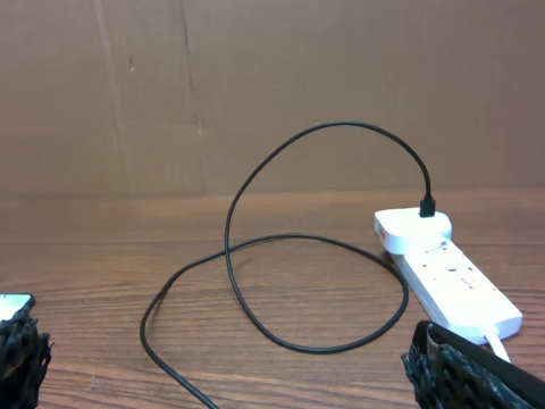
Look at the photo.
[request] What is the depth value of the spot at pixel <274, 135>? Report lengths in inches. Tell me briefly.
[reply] The camera sees the spot at pixel <274, 135> at a depth of 23.6 in.
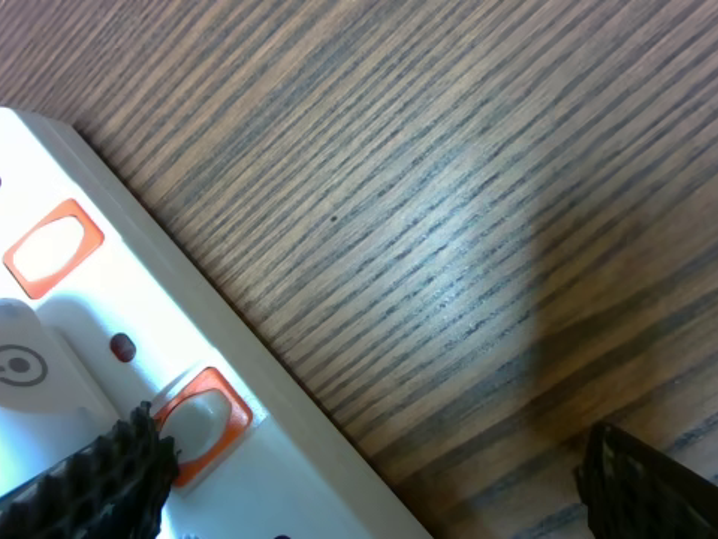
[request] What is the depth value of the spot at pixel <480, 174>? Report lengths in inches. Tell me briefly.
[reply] The camera sees the spot at pixel <480, 174> at a depth of 4.2 in.
